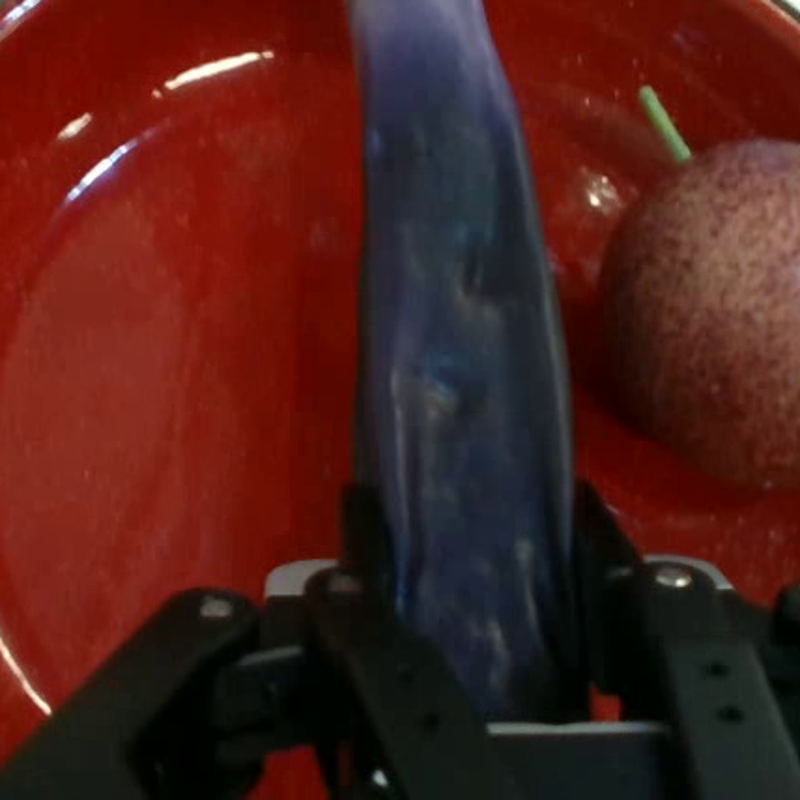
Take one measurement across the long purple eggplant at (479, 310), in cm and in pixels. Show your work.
Real size ≈ 3.0 cm
Endpoints: (359, 318), (555, 305)
Apparent size = √((555 − 359)² + (318 − 305)²) = 196 px
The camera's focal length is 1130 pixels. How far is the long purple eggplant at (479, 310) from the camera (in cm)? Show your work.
Depth = focal length × real size ÷ apparent size = 1130 × 3.0 ÷ 196 = 17.3 cm
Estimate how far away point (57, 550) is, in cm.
24.6
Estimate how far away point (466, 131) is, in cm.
18.4
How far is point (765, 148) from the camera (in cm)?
21.0
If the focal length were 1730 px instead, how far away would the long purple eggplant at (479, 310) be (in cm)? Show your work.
Depth = focal length × real size ÷ apparent size = 1730 × 3.0 ÷ 196 = 26.5 cm
